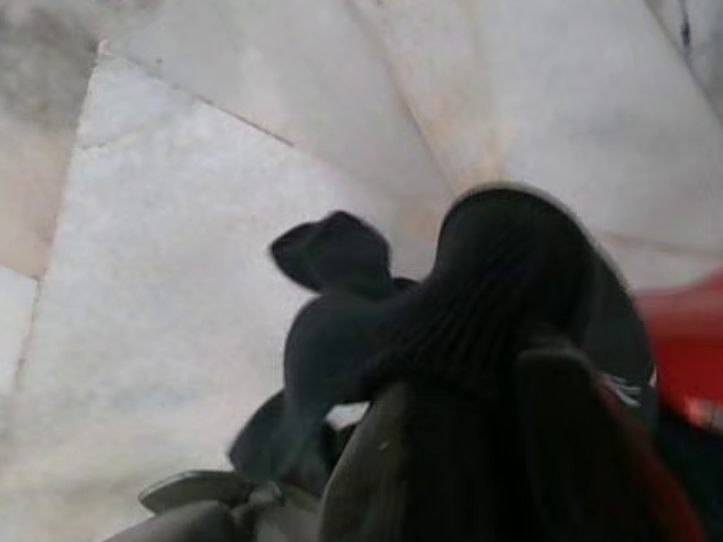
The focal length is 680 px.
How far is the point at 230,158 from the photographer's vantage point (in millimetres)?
650

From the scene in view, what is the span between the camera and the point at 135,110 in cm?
65.7

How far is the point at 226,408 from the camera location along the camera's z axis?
2.052ft

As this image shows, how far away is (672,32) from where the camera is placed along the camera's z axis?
649mm

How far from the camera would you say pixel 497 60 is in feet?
2.140

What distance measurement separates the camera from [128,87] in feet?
2.162

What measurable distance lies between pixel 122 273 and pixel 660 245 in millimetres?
508

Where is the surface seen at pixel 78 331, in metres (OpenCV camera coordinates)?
(-0.264, 0.057, 0.637)

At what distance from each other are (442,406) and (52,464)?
2.138ft

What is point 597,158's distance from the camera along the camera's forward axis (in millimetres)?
639

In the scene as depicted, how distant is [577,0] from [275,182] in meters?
0.342

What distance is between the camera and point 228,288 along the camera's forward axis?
0.637 m

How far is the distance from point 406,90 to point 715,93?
0.973ft

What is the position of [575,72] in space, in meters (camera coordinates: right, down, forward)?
(0.207, -0.191, 0.648)

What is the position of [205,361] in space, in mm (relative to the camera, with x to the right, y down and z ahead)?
(-145, 84, 631)

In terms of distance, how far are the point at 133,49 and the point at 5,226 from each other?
0.210 meters

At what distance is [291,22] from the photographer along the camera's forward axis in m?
0.662

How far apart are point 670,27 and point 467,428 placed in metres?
0.698
